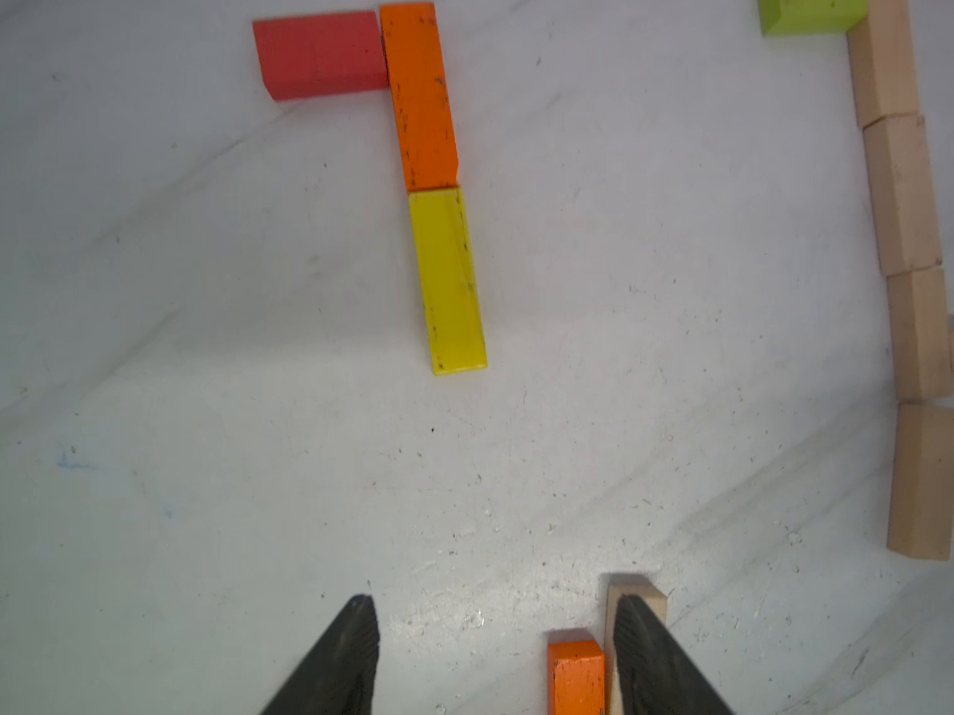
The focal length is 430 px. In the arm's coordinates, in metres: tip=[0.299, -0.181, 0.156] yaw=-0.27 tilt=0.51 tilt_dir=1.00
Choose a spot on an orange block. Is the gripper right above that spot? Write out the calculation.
Orange block: at (407, 20)
Going straight down, the gripper lands at: (442, 476)
Gap right in the image ≈ -0.020 m
Gap up in the image ≈ 0.218 m
Image right, in the arm's axes = (cos(yaw), sin(yaw)) = (cos(-0.27), sin(-0.27)) = (0.964, -0.267)
Image up, in the arm's axes = (-sin(yaw), cos(yaw)) = (0.267, 0.964)
Move = gap right * image right + gap up * image up = -0.020 * (0.964, -0.267) + 0.218 * (0.267, 0.964) = (0.039, 0.215) m
New position = tip + move = (0.299, -0.181) + (0.039, 0.215) = (0.338, 0.034) m
Length of the move = sqrt(0.039^2 + 0.215^2) = 0.219 m
Lined up (within 0.02 m)? 0.219 >= 0.02, so no
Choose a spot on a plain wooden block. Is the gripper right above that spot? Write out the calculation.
Plain wooden block: at (880, 36)
Going straight down, the gripper lands at: (442, 476)
Gap right in the image ≈ 0.259 m
Gap up in the image ≈ 0.244 m
Image right, in the arm's axes = (cos(yaw), sin(yaw)) = (cos(-0.27), sin(-0.27)) = (0.964, -0.267)
Image up, in the arm's axes = (-sin(yaw), cos(yaw)) = (0.267, 0.964)
Move = gap right * image right + gap up * image up = 0.259 * (0.964, -0.267) + 0.244 * (0.267, 0.964) = (0.315, 0.166) m
New position = tip + move = (0.299, -0.181) + (0.315, 0.166) = (0.614, -0.015) m
Length of the move = sqrt(0.315^2 + 0.166^2) = 0.356 m
Lined up (within 0.02 m)? 0.356 >= 0.02, so no
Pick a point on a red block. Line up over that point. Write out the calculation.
Red block: at (322, 52)
Going straight down, the gripper lands at: (442, 476)
Gap right in the image ≈ -0.060 m
Gap up in the image ≈ 0.199 m
Image right, in the arm's axes = (cos(yaw), sin(yaw)) = (cos(-0.27), sin(-0.27)) = (0.964, -0.267)
Image up, in the arm's axes = (-sin(yaw), cos(yaw)) = (0.267, 0.964)
Move = gap right * image right + gap up * image up = -0.060 * (0.964, -0.267) + 0.199 * (0.267, 0.964) = (-0.005, 0.208) m
New position = tip + move = (0.299, -0.181) + (-0.005, 0.208) = (0.294, 0.027) m
Length of the move = sqrt((-0.005)^2 + 0.208^2) = 0.208 m
Lined up before moving (within 0.02 m)? 0.208 >= 0.02, so no
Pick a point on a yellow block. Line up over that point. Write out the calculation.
Yellow block: at (437, 208)
Going straight down, the gripper lands at: (442, 476)
Gap right in the image ≈ -0.004 m
Gap up in the image ≈ 0.132 m
Image right, in the arm's axes = (cos(yaw), sin(yaw)) = (cos(-0.27), sin(-0.27)) = (0.964, -0.267)
Image up, in the arm's axes = (-sin(yaw), cos(yaw)) = (0.267, 0.964)
Move = gap right * image right + gap up * image up = -0.004 * (0.964, -0.267) + 0.132 * (0.267, 0.964) = (0.031, 0.128) m
New position = tip + move = (0.299, -0.181) + (0.031, 0.128) = (0.330, -0.053) m
Length of the move = sqrt(0.031^2 + 0.128^2) = 0.132 m
Lined up before moving (within 0.02 m)? 0.132 >= 0.02, so no
